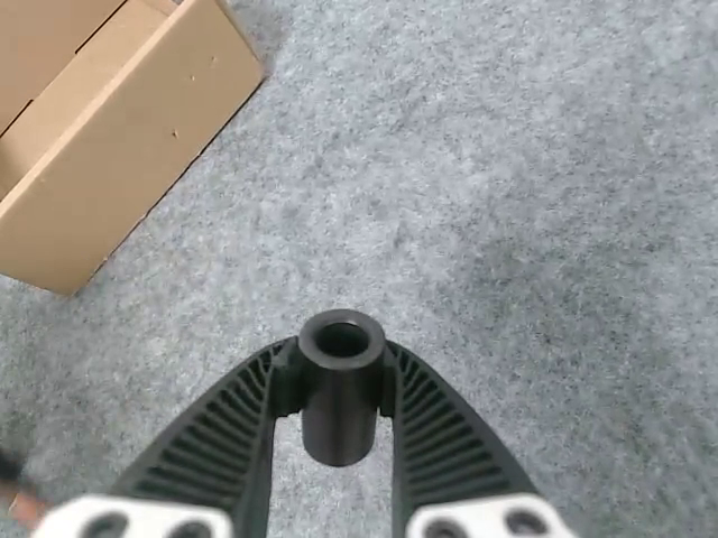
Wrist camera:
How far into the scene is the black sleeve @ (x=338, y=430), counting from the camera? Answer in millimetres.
122 mm.

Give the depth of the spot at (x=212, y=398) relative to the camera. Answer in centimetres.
10.1 cm.

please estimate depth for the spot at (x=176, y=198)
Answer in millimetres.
310 mm.

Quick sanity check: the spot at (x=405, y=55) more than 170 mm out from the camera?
Yes.

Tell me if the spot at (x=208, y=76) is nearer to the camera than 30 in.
Yes.

